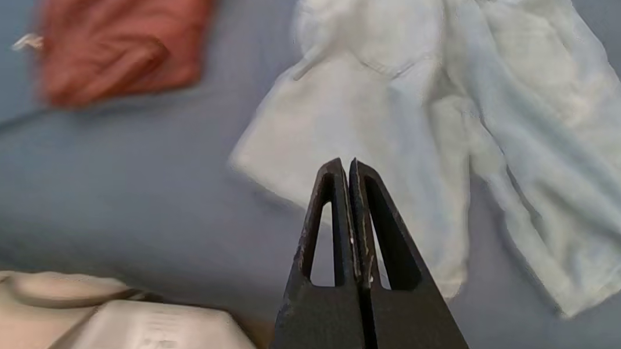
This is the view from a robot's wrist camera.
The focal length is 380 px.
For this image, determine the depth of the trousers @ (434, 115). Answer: 41 cm
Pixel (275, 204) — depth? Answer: 44 cm
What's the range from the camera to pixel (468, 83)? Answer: 43 cm
